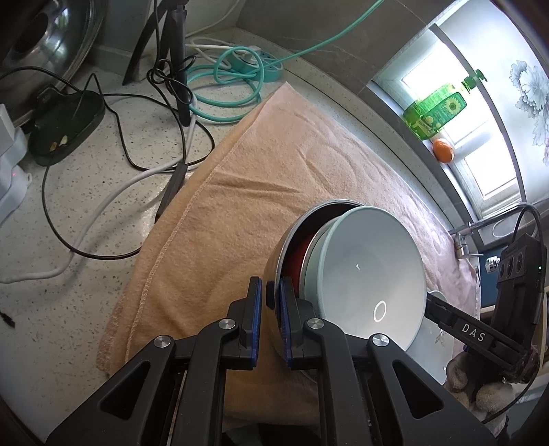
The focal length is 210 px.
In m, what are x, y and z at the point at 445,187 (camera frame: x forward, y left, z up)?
(0.475, -0.536, 0.126)

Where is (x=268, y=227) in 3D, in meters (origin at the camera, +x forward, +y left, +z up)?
(0.202, 0.002, 0.000)

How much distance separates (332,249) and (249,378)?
0.13m

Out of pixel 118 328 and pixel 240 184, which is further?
pixel 240 184

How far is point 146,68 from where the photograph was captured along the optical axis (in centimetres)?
22.2

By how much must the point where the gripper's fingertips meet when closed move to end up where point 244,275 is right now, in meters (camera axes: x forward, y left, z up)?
(0.047, 0.023, -0.006)

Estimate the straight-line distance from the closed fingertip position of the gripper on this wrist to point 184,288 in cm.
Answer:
7.2

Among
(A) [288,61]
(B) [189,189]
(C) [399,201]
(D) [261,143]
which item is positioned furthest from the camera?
(A) [288,61]

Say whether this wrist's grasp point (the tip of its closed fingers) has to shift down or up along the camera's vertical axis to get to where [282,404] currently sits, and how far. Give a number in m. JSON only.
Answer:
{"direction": "down", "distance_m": 0.130}

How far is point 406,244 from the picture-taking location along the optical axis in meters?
0.15

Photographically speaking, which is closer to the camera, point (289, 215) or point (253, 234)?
point (253, 234)

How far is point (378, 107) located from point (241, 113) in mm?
354

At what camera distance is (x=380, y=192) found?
1.001ft

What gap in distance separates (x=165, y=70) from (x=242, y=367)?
396 mm

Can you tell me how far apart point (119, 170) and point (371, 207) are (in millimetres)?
250

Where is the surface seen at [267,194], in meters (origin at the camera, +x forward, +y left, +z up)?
(0.212, 0.004, 0.034)

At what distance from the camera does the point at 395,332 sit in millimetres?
126

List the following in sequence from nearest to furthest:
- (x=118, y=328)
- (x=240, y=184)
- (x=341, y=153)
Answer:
1. (x=118, y=328)
2. (x=240, y=184)
3. (x=341, y=153)

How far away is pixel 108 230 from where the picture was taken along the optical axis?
0.17 metres

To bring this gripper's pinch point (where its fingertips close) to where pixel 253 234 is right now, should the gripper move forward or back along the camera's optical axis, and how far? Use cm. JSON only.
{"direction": "forward", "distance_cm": 6.3}

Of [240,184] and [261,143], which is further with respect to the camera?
[261,143]

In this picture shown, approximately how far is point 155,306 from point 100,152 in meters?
0.19

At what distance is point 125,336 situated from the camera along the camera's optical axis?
115 millimetres

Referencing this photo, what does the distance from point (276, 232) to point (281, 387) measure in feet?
0.49

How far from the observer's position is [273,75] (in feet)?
1.11

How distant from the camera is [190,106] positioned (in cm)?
23.1

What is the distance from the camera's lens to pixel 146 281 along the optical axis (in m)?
0.14
